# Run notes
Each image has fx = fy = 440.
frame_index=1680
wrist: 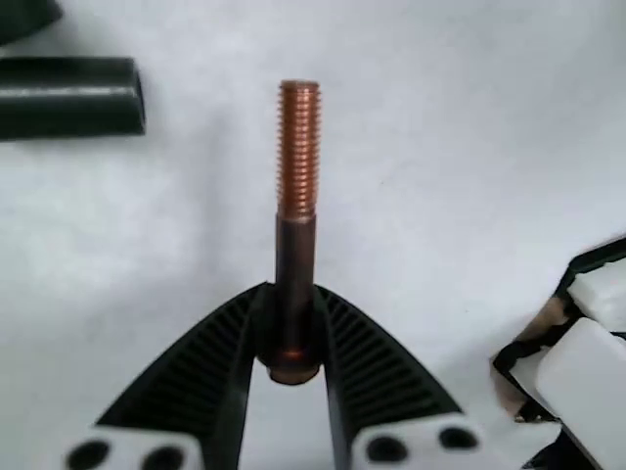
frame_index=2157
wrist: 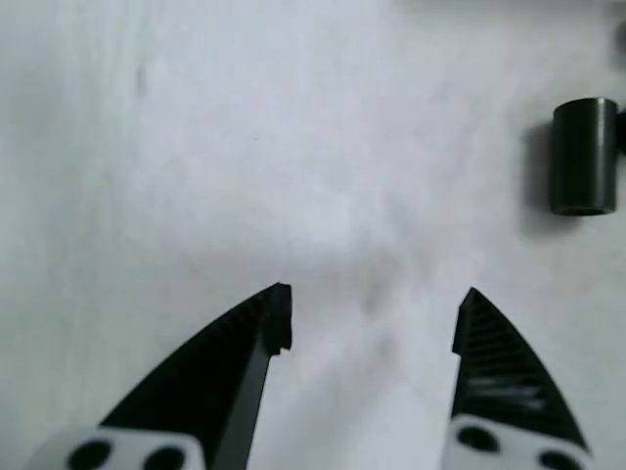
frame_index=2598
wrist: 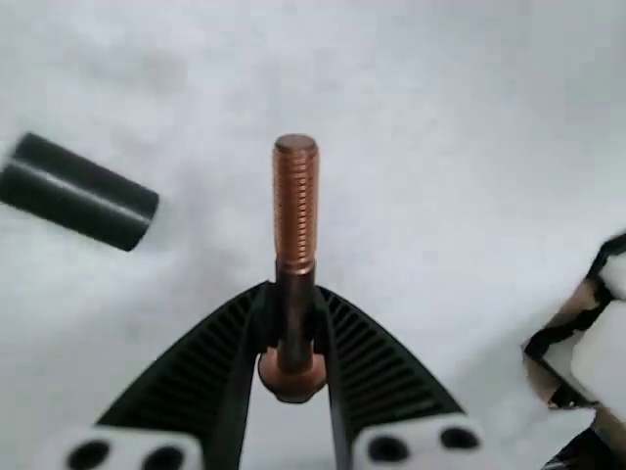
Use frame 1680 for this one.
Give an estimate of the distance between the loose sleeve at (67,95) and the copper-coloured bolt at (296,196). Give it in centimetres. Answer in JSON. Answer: {"answer_cm": 5.6}
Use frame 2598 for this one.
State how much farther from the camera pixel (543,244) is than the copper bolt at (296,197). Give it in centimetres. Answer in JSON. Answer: {"answer_cm": 9.3}
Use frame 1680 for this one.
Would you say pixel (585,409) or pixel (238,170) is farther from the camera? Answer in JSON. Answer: {"answer": "pixel (585,409)"}
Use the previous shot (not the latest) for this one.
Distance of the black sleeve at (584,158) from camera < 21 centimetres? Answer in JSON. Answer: {"answer": true}
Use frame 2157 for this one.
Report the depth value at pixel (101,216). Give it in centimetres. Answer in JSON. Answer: {"answer_cm": 15.8}
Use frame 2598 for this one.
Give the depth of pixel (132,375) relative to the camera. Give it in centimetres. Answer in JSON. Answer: {"answer_cm": 16.0}
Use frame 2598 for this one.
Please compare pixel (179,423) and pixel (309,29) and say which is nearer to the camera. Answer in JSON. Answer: {"answer": "pixel (179,423)"}
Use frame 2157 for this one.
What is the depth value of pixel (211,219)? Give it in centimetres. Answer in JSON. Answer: {"answer_cm": 15.6}
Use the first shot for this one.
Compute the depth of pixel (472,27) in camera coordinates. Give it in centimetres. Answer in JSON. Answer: {"answer_cm": 13.3}
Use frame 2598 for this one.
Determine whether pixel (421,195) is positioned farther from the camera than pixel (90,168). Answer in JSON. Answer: {"answer": true}
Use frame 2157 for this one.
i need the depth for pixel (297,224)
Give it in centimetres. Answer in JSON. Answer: {"answer_cm": 15.4}
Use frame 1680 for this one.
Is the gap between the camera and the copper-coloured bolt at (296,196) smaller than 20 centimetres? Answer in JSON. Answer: {"answer": true}
